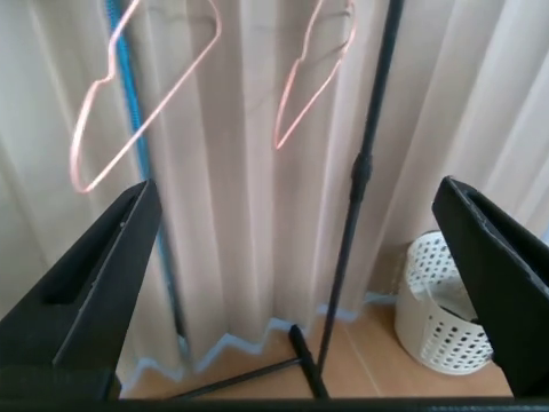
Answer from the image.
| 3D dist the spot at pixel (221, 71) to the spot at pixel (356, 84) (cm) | 32 |
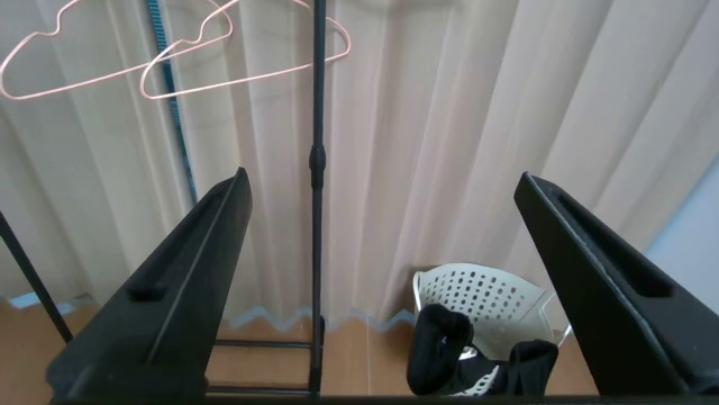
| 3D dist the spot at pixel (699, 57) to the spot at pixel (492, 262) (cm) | 75 |
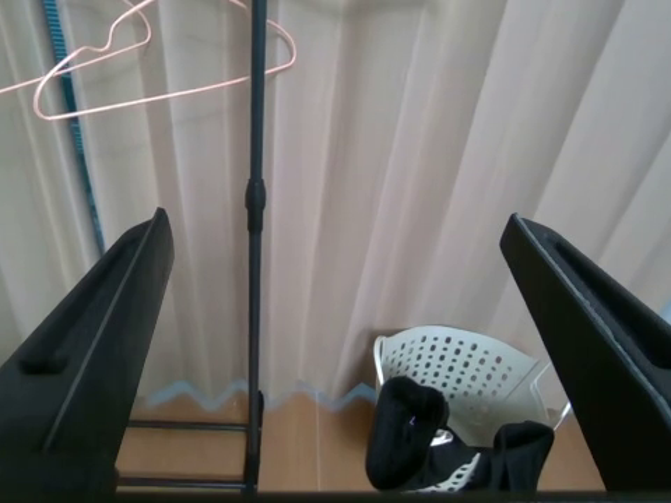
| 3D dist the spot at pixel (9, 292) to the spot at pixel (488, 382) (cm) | 127 |
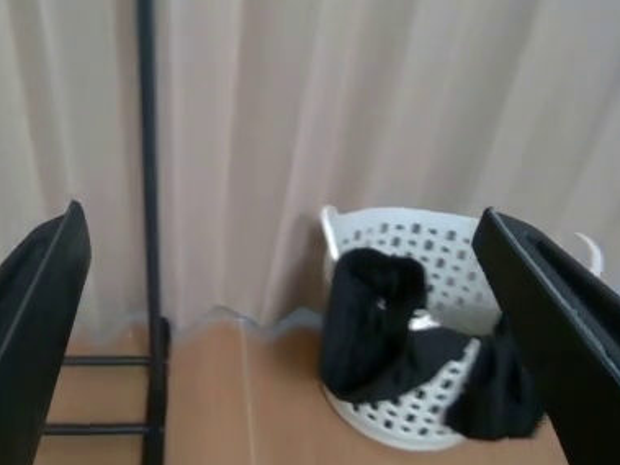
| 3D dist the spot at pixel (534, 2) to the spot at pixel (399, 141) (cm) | 30 |
